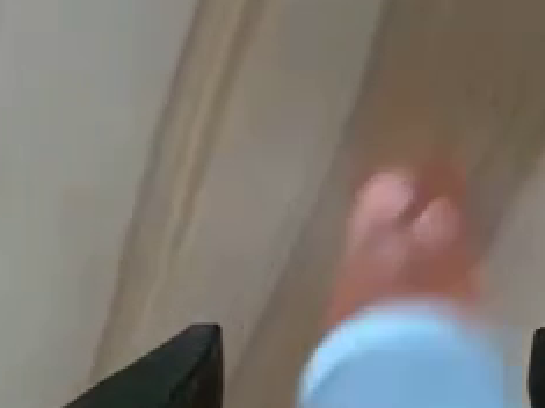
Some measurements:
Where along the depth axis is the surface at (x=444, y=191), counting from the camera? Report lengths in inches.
The z-distance from the camera to the surface at (x=444, y=191) is 5.6 inches.
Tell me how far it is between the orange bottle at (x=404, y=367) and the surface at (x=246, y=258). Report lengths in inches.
The actual distance between the orange bottle at (x=404, y=367) and the surface at (x=246, y=258) is close to 2.7 inches.
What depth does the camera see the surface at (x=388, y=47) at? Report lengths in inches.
The distance from the camera to the surface at (x=388, y=47) is 5.3 inches.
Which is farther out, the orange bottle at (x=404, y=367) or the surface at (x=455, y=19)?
Measured from the camera, the farther of the orange bottle at (x=404, y=367) and the surface at (x=455, y=19) is the surface at (x=455, y=19).
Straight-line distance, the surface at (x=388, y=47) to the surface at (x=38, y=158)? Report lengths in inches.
The direct distance between the surface at (x=388, y=47) and the surface at (x=38, y=158) works out to 2.9 inches.
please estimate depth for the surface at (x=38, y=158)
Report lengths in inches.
In this image, the depth of the surface at (x=38, y=158) is roughly 6.1 inches.
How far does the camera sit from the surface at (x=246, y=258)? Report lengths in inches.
The surface at (x=246, y=258) appears at a camera distance of 6.1 inches.
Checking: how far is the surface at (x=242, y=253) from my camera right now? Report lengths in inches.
From the viewpoint of this photo, the surface at (x=242, y=253) is 6.1 inches away.
